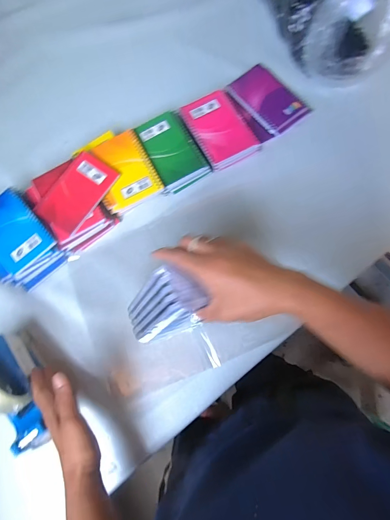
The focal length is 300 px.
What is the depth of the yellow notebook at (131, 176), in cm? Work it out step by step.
Opposite edges: (104, 141), (139, 203)
Actual size ≈ 12.1 cm
Apparent size = √((139 − 104)² + (203 − 141)²) = 71 px
Depth = focal length × actual size ÷ apparent size = 300 × 12.1 ÷ 71 = 51.1 cm
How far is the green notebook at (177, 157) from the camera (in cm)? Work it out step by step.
Opposite edges: (156, 116), (191, 184)
Actual size ≈ 13.3 cm
Apparent size = √((191 − 156)² + (184 − 116)²) = 76 px
Depth = focal length × actual size ÷ apparent size = 300 × 13.3 ÷ 76 = 52.5 cm
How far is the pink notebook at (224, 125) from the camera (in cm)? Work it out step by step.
Opposite edges: (199, 98), (239, 160)
Actual size ≈ 12.8 cm
Apparent size = √((239 − 199)² + (160 − 98)²) = 74 px
Depth = focal length × actual size ÷ apparent size = 300 × 12.8 ÷ 74 = 51.9 cm
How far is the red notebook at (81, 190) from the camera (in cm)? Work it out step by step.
Opposite edges: (101, 161), (47, 226)
Actual size ≈ 13.9 cm
Apparent size = √((101 − 47)² + (226 − 161)²) = 85 px
Depth = focal length × actual size ÷ apparent size = 300 × 13.9 ÷ 85 = 49.1 cm
